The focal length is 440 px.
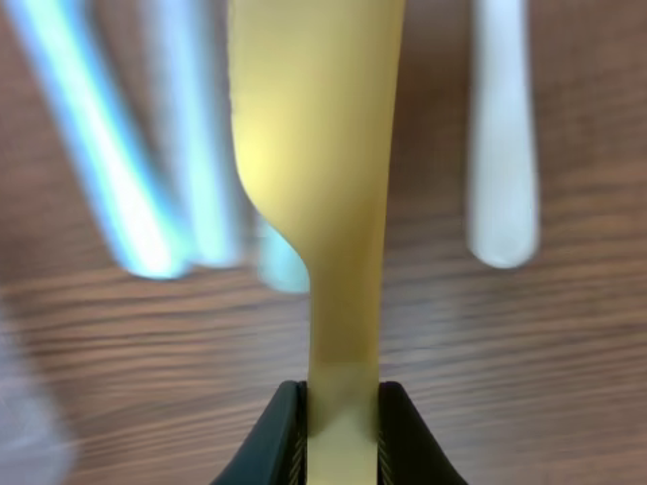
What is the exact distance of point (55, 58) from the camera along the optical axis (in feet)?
0.48

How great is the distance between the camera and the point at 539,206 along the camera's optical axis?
0.15 m

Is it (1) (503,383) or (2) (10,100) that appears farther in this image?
(1) (503,383)

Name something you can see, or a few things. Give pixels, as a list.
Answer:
- yellow utensil (314, 175)
- yellow knife (314, 202)

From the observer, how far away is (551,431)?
0.19 metres

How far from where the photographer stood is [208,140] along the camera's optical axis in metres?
0.15

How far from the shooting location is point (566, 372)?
179 mm

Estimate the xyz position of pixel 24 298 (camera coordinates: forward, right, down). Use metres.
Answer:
(0.192, -0.129, 0.024)

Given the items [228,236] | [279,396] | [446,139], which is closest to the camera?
[279,396]

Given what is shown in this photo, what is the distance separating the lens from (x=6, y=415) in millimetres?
223

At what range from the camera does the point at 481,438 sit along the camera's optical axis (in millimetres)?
200

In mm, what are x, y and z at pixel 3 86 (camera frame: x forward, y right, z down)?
(153, -110, -54)

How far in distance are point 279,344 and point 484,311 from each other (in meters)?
0.09

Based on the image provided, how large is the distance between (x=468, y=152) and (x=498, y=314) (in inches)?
2.65

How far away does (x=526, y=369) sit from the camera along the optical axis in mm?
181

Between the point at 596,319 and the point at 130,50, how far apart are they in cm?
19.6

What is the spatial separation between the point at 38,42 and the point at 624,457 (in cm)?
29.1

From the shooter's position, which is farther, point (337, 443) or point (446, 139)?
point (446, 139)
